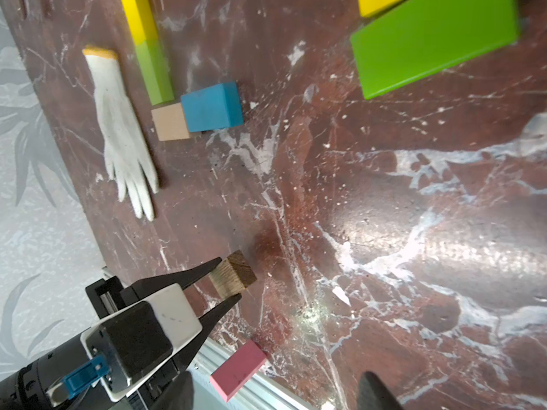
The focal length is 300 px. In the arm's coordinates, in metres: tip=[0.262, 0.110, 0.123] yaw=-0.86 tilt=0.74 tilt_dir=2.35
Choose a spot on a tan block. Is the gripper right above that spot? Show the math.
Tan block: pixel (171, 122)
Where the gripper would land: (413, 229)
Offset right in the picture: about -0.223 m
Offset up in the picture: about 0.024 m
Picture right, in the arm's axes = (cos(yaw), sin(yaw)) = (cos(-0.86), sin(-0.86)) = (0.652, -0.758)
Picture up, in the arm's axes = (-sin(yaw), cos(yaw)) = (0.758, 0.652)
Move = offset right * picture right + offset up * picture up = -0.223 * (0.652, -0.758) + 0.024 * (0.758, 0.652) = (-0.127, 0.185) m
New position = tip + move = (0.262, 0.110) + (-0.127, 0.185) = (0.135, 0.295) m
Distance to move = sqrt((-0.127)^2 + 0.185^2) = 0.224 m
Lined up (within 0.02 m)? 0.224 >= 0.02, so no
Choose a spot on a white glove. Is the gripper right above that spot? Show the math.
White glove: pixel (122, 128)
Where the gripper would land: (413, 229)
Offset right in the picture: about -0.356 m
Offset up in the picture: about -0.003 m
Picture right, in the arm's axes = (cos(yaw), sin(yaw)) = (cos(-0.86), sin(-0.86)) = (0.652, -0.758)
Picture up, in the arm's axes = (-sin(yaw), cos(yaw)) = (0.758, 0.652)
Move = offset right * picture right + offset up * picture up = -0.356 * (0.652, -0.758) + (-0.003) * (0.758, 0.652) = (-0.234, 0.268) m
New position = tip + move = (0.262, 0.110) + (-0.234, 0.268) = (0.028, 0.378) m
Distance to move = sqrt((-0.234)^2 + 0.268^2) = 0.356 m
Lined up (within 0.02 m)? 0.356 >= 0.02, so no
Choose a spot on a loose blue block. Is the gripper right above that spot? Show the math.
Loose blue block: pixel (212, 107)
Where the gripper would land: (413, 229)
Offset right in the picture: about -0.159 m
Offset up in the picture: about 0.046 m
Picture right, in the arm's axes = (cos(yaw), sin(yaw)) = (cos(-0.86), sin(-0.86)) = (0.652, -0.758)
Picture up, in the arm's axes = (-sin(yaw), cos(yaw)) = (0.758, 0.652)
Move = offset right * picture right + offset up * picture up = -0.159 * (0.652, -0.758) + 0.046 * (0.758, 0.652) = (-0.069, 0.151) m
New position = tip + move = (0.262, 0.110) + (-0.069, 0.151) = (0.193, 0.261) m
Distance to move = sqrt((-0.069)^2 + 0.151^2) = 0.166 m
Lined up (within 0.02 m)? 0.166 >= 0.02, so no
